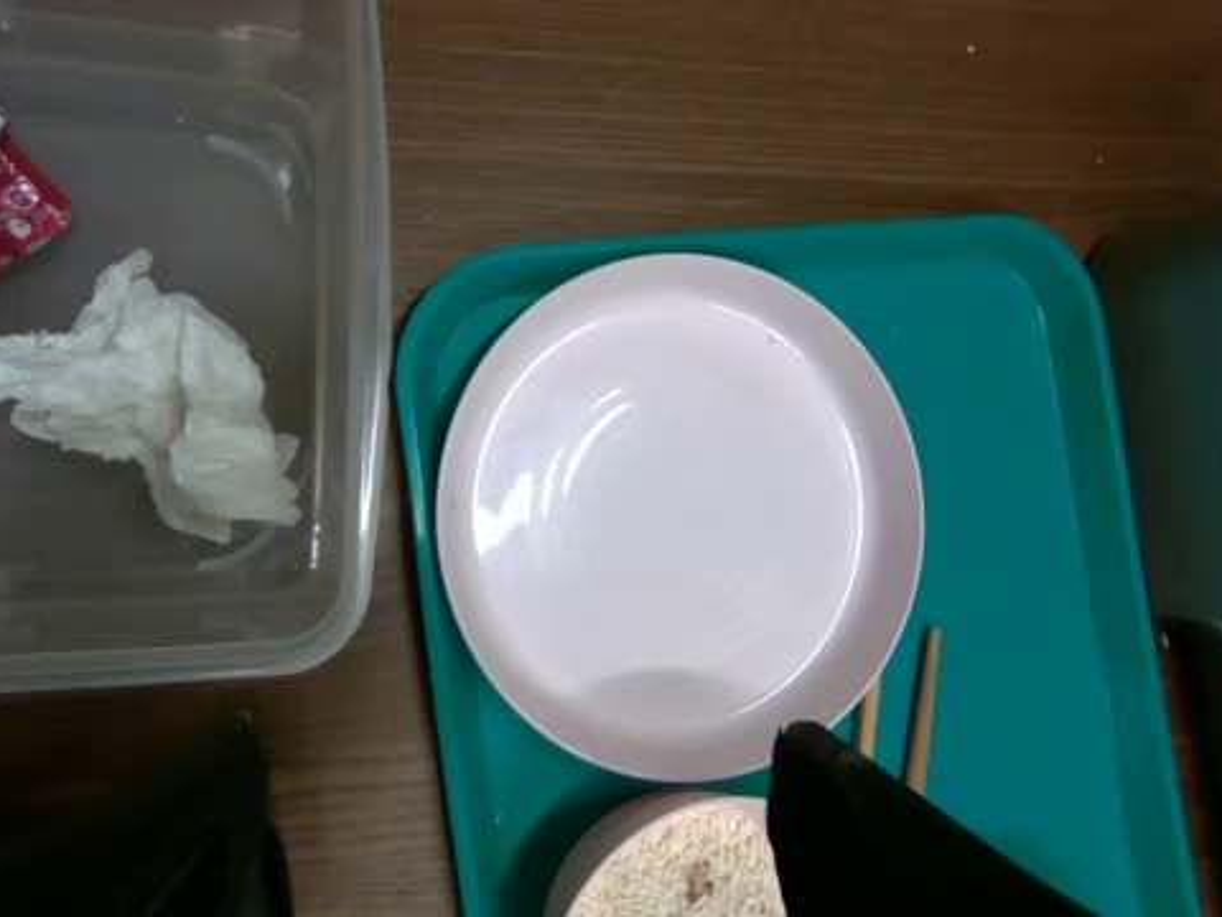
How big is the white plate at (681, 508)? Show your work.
Physical size ≈ 18.5 cm
Edge pixels: (679, 255), (679, 780)
Apparent size = 780 - 255 = 525 px
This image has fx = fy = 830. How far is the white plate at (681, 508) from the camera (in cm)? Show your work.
Depth = focal length * physical size / apparent size = 830 * 18.5 / 525 = 29.2 cm
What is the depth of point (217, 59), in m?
0.285
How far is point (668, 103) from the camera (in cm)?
32.8
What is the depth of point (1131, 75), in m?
0.390
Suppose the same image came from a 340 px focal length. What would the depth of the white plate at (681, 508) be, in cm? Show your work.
Depth = focal length * physical size / apparent size = 340 * 18.5 / 525 = 12.0 cm
